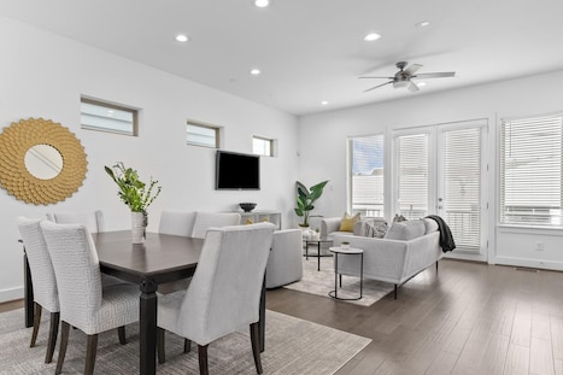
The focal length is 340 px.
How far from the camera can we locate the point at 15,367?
6.86ft

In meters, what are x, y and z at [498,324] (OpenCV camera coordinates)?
(1.93, 1.24, 3.23)

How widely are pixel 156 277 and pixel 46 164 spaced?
2900 mm

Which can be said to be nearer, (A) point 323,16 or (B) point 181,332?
(B) point 181,332

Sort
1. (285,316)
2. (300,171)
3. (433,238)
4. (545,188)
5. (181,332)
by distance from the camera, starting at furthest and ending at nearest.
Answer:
(300,171), (545,188), (433,238), (285,316), (181,332)

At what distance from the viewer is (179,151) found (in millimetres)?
5242

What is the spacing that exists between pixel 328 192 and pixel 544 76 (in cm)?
407

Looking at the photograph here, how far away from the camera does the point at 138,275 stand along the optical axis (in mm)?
1674

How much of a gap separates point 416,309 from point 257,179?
4053mm

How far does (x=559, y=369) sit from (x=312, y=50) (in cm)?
390

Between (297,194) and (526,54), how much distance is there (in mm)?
4770

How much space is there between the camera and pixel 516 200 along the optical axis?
19.3 feet

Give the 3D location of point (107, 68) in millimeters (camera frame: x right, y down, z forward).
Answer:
(-2299, -1574, 4287)

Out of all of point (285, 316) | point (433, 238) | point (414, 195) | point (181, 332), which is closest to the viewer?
point (181, 332)

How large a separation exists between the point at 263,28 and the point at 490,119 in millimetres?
4328

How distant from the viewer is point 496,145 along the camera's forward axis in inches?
235

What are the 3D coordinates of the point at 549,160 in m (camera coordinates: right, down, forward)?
(4.08, -0.40, 5.65)

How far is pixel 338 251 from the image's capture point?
156 inches

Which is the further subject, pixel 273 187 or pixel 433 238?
pixel 273 187

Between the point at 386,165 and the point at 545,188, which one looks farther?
the point at 386,165

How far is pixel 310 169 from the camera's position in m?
8.04

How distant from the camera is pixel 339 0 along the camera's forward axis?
331 centimetres

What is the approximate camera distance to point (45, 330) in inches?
105
